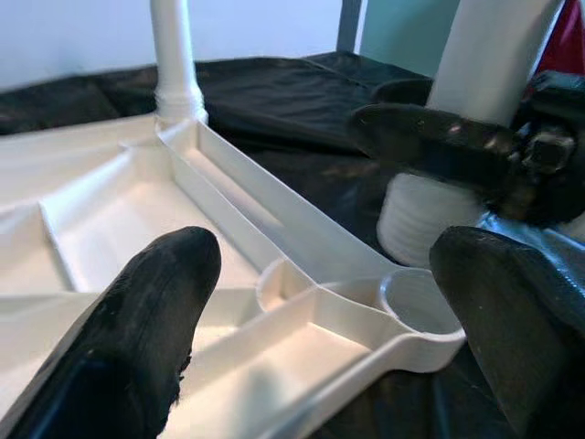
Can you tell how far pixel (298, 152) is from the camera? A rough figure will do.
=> ~408 mm
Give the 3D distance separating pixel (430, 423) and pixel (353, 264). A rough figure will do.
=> ~96 mm
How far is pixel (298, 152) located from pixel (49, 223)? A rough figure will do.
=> ~247 mm
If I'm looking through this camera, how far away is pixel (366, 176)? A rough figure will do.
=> ~368 mm
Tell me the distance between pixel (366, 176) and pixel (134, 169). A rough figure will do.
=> ~218 mm
